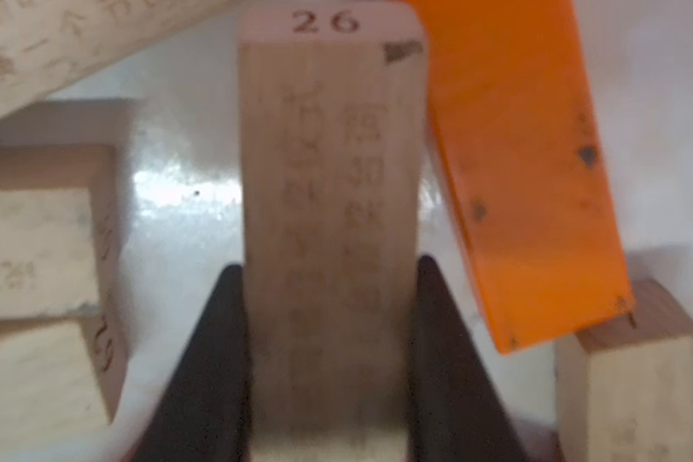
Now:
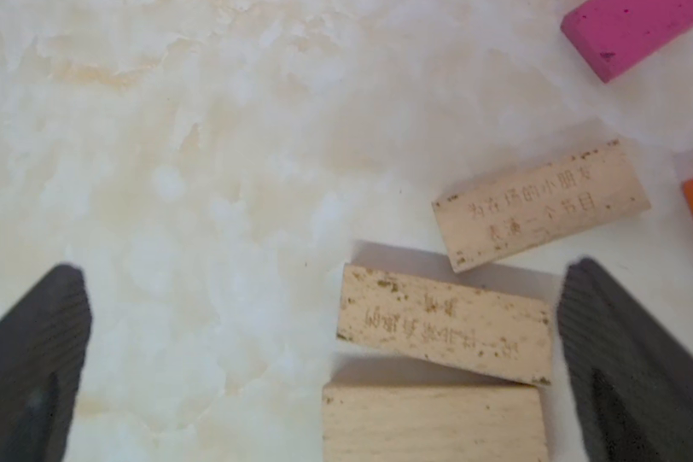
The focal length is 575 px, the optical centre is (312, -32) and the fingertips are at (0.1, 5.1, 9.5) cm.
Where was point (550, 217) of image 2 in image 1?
[76, 33]
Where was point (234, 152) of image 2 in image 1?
out of view
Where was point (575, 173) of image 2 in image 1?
out of view
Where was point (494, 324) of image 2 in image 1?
out of view
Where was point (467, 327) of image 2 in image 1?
out of view
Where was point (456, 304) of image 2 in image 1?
out of view
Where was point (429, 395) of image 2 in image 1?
out of view
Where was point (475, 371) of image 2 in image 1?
out of view
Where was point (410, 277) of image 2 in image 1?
out of view
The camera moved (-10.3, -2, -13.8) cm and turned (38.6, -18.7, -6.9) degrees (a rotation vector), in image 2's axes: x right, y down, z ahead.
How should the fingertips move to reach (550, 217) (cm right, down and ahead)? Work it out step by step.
Same point in image 1: (76, 33)
Lens distortion: small
With the camera's turn undone = (76, 33) rotated by (-38.6, 18.7, 6.9) degrees = (202, 480)
Shift in x = 202 - 550 = -348 px
Pixels from centre = 202 - 312 = -110 px
Depth = (focal length · move right - pixels from centre · move ahead) / shift = (575 · (-10.3) - (-110) · (-13.8)) / (-348) = (-5922.5 - 1518) / (-348) = -7440.5 / (-348) = 21.4 cm
Right of the camera ≈ 8.9 cm
Down from the camera ≈ 8.6 cm
Offset = (right, down, depth) - fingertips = (8.9, 8.6, 21.4) - (0.1, 5.1, 9.5) = (8.8, 3.5, 11.9) cm
Would closing now pinch that exact spot? no
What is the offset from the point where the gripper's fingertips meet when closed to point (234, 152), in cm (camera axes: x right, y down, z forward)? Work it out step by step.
Same point in image 1: out of view, so can't triangulate
Estimated depth ≈ 26.7 cm
Right of the camera ≈ -3.6 cm
Down from the camera ≈ 7.9 cm
Offset = (right, down, depth) - fingertips = (-3.6, 7.9, 26.7) - (0.1, 5.1, 9.5) = (-3.7, 2.8, 17.2) cm
Would closing now pinch that exact spot? no
